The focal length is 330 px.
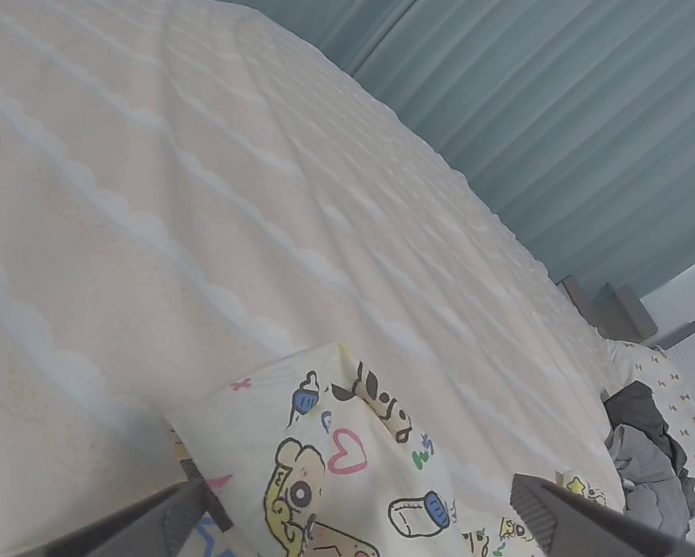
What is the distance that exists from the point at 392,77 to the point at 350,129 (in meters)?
0.717

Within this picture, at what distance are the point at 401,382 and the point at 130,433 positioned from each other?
0.524 ft

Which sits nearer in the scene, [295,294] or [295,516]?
[295,516]

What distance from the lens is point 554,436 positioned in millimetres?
311

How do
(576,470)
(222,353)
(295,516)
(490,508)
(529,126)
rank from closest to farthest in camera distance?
(295,516) → (222,353) → (490,508) → (576,470) → (529,126)

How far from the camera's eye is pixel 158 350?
0.400ft

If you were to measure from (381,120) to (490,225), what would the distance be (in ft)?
1.170

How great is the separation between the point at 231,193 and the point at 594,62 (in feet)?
4.318

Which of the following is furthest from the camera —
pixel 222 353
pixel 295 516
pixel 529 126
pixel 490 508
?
pixel 529 126

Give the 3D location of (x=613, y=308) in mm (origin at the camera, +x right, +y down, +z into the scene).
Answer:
(1308, 111, 1313)

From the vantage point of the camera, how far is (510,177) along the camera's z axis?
1.157 meters

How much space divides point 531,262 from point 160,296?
99.6 centimetres

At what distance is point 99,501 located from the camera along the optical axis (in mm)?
74

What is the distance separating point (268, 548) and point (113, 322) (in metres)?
0.105

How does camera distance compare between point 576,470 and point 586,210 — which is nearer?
point 576,470

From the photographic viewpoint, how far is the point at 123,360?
0.360 feet

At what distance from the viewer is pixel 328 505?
11.7 centimetres

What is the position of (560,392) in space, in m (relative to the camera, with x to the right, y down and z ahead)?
(0.312, 0.159, 0.399)

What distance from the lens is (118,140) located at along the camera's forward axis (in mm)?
179

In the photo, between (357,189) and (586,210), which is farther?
(586,210)

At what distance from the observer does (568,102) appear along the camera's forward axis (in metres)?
0.948

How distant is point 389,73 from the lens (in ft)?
3.350

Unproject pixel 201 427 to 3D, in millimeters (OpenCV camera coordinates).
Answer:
(-49, 48, 95)
